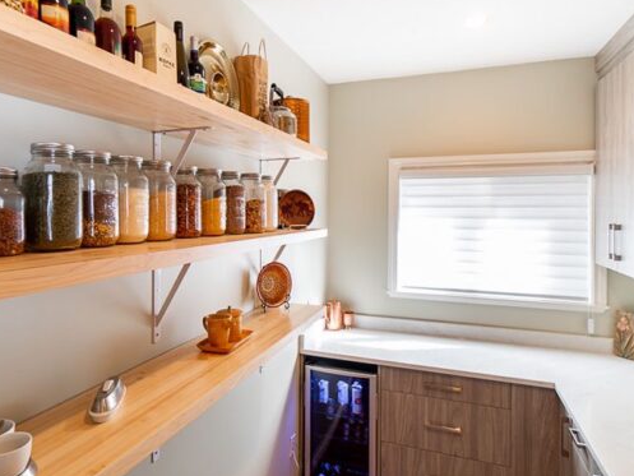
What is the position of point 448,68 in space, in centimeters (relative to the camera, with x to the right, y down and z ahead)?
(89, -118, 291)

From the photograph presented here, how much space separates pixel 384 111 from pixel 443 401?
1982 millimetres

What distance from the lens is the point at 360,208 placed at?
3.22 m

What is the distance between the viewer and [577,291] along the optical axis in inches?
112

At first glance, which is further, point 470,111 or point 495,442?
point 470,111

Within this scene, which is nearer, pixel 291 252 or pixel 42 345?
pixel 42 345

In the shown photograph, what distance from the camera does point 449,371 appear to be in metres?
2.41

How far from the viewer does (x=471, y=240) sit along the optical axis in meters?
3.00

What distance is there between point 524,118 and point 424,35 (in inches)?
38.6

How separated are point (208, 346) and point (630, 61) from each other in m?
2.41

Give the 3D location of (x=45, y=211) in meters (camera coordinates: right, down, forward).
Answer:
(-0.57, -0.06, 0.81)

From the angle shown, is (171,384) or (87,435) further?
(171,384)

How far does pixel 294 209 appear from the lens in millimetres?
2129

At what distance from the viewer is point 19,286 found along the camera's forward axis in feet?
2.05

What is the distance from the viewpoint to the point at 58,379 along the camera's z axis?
1.04 m

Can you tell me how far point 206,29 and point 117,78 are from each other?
3.18 feet

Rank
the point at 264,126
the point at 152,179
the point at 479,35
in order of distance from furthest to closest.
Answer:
the point at 479,35 > the point at 264,126 > the point at 152,179

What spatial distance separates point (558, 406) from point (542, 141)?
1.61 meters

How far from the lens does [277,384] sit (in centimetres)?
235

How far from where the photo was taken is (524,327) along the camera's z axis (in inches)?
115

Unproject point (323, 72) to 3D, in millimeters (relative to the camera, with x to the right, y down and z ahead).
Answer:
(35, -1206, 2960)

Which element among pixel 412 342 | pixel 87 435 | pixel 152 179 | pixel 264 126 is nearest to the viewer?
pixel 87 435

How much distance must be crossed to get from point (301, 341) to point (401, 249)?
1030mm
